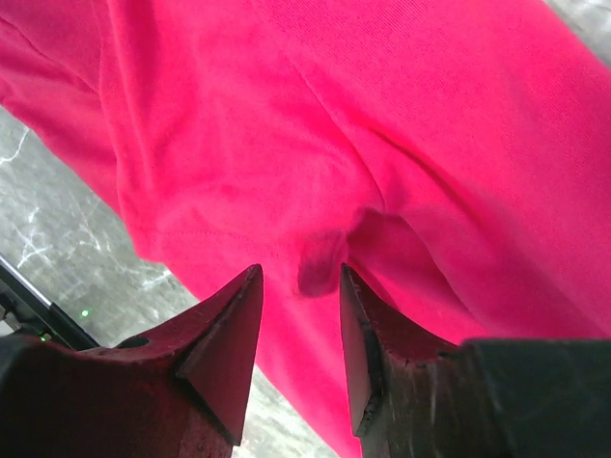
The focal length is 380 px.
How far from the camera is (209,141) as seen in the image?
17.6 cm

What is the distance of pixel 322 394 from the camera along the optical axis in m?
0.219

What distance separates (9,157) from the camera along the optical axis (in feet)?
0.933

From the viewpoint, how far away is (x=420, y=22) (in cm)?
11.2

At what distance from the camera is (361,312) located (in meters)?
0.095

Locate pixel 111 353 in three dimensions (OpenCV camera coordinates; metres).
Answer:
(-0.034, 0.022, 0.066)

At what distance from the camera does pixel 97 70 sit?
0.193m

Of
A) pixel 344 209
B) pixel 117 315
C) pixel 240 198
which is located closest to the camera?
pixel 344 209

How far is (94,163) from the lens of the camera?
23.3 centimetres

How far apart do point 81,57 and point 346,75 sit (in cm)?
15.2

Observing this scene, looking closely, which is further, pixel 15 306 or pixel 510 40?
pixel 15 306

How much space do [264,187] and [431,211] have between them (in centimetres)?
7.0

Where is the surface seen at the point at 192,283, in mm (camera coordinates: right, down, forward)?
(-68, 33, 232)

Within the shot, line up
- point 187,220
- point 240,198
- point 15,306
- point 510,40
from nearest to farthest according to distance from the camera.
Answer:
point 510,40 < point 240,198 < point 187,220 < point 15,306

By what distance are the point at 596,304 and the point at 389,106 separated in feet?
0.315

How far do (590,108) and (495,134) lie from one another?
0.026 metres

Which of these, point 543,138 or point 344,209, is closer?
point 543,138

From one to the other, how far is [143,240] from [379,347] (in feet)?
0.597

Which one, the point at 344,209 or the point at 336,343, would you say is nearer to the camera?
the point at 344,209

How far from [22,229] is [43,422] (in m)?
0.357

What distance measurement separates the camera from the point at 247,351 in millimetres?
118

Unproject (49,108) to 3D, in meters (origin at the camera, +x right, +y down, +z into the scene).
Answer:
(-0.155, -0.073, 0.230)

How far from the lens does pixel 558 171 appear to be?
0.377 feet
